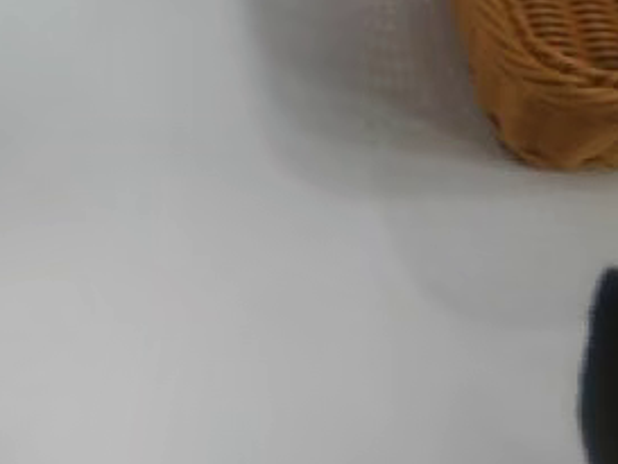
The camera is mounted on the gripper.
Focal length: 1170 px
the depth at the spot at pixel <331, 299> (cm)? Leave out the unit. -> 42.8
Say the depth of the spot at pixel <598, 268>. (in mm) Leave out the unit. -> 455
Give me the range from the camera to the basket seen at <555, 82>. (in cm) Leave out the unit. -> 39.1
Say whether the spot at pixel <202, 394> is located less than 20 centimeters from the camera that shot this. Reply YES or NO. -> NO
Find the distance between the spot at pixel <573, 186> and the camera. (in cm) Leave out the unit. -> 47.4
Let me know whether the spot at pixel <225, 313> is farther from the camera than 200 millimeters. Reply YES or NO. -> YES
